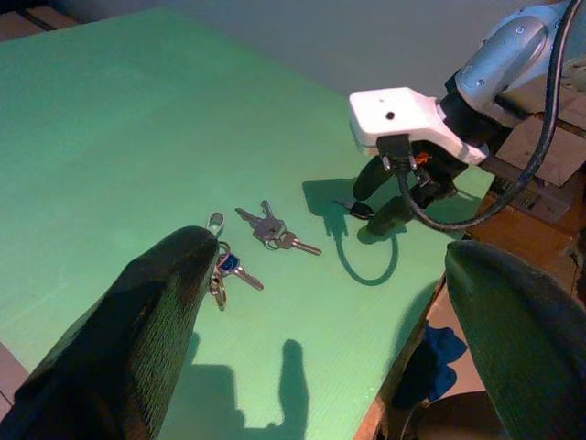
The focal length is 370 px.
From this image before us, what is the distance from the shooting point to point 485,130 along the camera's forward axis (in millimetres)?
257

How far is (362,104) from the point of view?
259 millimetres

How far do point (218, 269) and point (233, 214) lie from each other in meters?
0.07

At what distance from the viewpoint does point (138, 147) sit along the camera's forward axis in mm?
386

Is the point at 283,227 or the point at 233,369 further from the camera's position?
the point at 283,227

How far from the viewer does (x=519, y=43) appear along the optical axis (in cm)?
22.2

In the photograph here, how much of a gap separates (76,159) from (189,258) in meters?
0.34

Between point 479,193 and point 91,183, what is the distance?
408mm

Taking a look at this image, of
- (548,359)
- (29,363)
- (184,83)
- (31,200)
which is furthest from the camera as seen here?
(184,83)

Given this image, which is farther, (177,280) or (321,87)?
(321,87)

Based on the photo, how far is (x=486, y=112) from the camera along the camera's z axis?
247mm

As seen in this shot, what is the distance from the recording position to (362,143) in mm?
254

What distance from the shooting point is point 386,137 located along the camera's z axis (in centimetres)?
24.6

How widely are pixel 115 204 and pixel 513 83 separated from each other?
31.8 centimetres

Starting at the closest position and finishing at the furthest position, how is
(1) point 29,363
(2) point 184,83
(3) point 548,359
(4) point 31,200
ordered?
1. (3) point 548,359
2. (1) point 29,363
3. (4) point 31,200
4. (2) point 184,83

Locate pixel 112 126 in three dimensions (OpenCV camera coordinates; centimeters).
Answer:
(-19.8, -10.2, 40.2)

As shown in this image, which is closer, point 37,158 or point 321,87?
point 37,158

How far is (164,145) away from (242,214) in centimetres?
12.7

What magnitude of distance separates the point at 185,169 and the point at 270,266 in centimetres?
14.0

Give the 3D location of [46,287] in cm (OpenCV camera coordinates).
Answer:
(-18.1, 4.7, 27.1)

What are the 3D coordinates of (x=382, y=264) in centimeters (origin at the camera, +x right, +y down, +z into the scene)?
(7.8, 3.9, 34.0)

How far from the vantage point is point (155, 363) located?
0.07 m

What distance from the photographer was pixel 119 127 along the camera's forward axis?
0.40 metres
